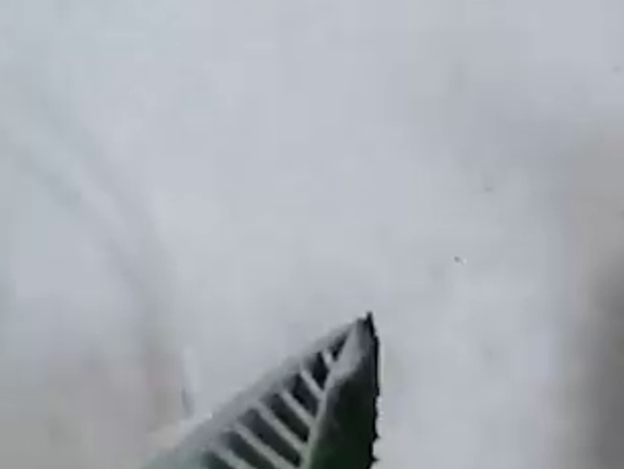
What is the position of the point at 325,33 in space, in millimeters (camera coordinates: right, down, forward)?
(3, -54, 247)

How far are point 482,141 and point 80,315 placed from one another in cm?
10.2

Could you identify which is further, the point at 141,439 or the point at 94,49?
the point at 94,49

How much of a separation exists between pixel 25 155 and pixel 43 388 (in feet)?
0.202

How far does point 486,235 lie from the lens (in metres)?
0.213

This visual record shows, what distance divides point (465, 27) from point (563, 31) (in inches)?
1.04

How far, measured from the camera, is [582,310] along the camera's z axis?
20.2cm

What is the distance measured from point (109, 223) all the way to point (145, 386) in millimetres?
43

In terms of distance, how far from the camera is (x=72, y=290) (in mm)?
221

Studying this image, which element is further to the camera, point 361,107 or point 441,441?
point 361,107

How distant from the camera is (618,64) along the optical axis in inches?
9.09

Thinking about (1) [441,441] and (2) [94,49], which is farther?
(2) [94,49]

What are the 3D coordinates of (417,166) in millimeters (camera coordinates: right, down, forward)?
(26, -17, 224)

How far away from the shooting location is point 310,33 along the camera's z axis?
0.248 meters

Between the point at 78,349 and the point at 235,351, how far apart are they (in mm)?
35

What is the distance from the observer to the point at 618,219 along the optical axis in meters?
0.211

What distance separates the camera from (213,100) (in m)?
0.241

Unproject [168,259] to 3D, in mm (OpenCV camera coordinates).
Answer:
(-33, 6, 222)

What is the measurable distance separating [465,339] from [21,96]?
0.132 meters

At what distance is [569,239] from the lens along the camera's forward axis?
21.0cm

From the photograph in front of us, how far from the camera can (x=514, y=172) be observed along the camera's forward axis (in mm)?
220
